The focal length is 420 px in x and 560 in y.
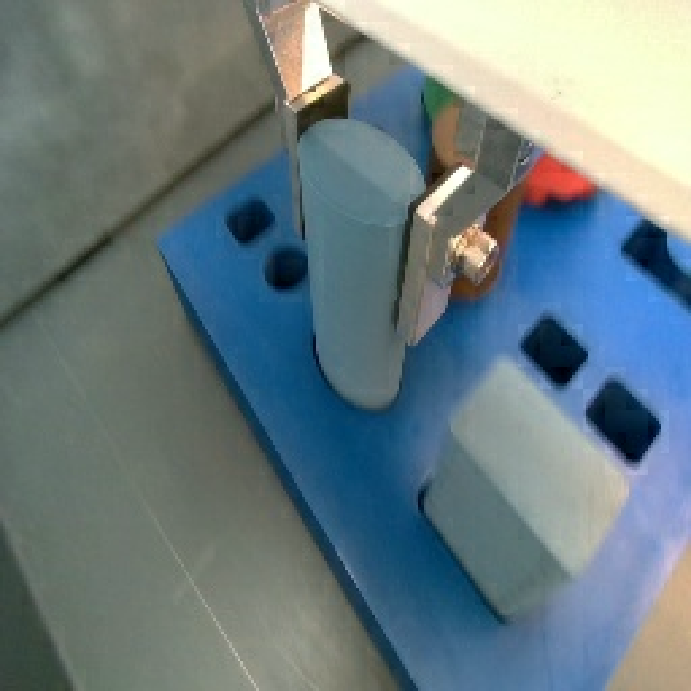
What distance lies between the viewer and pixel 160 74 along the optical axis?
0.296 meters

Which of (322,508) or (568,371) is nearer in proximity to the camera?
(322,508)

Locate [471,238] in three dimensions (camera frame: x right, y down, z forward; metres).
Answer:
(0.034, -0.021, 0.107)

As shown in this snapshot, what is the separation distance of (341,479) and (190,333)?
13.6 cm

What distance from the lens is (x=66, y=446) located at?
224 mm

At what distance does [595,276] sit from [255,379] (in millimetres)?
162

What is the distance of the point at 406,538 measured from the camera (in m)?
0.151

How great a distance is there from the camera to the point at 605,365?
17.5cm

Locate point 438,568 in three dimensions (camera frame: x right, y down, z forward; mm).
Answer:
(35, 57, 147)

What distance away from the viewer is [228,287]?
20.3 cm

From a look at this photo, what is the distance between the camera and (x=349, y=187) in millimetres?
116

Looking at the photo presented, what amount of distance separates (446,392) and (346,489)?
5.2 centimetres

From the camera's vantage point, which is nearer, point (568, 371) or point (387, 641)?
point (387, 641)

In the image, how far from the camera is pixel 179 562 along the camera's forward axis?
19.7 centimetres

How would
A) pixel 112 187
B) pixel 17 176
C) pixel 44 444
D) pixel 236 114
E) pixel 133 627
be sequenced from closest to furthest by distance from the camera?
pixel 133 627 → pixel 44 444 → pixel 17 176 → pixel 112 187 → pixel 236 114

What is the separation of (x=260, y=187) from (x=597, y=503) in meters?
0.194

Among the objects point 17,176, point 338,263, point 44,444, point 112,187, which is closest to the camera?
point 338,263

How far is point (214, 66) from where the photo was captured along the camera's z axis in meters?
0.316

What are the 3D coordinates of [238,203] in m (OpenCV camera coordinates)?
(-0.053, -0.059, 0.229)

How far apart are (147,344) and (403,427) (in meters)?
0.164

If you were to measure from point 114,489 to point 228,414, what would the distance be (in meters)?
0.062

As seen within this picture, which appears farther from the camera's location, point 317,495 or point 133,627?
point 133,627

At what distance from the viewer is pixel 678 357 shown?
6.93 inches
